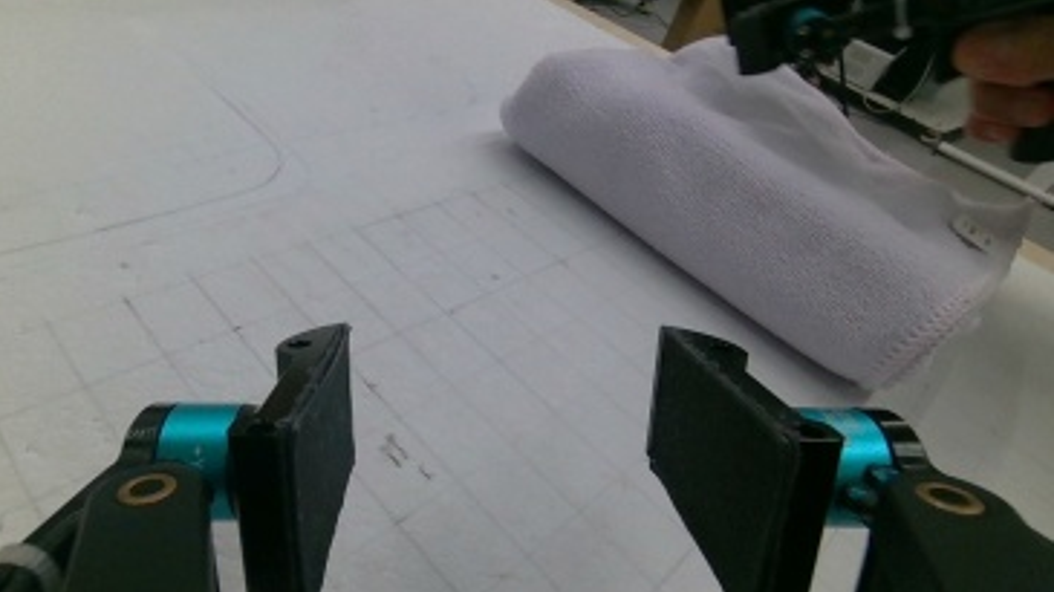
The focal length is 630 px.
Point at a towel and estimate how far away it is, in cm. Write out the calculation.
Position in the image: (720, 157)
Opposite edges: (538, 67), (973, 312)
Size in the image = √((973 − 538)² + (312 − 67)²) = 499 px
Physical size ≈ 17.5 cm
Depth = focal length × physical size / size in the image = 630 × 17.5 / 499 = 22.1 cm
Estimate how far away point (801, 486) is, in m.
0.069
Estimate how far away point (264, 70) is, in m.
0.289
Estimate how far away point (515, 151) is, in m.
0.290
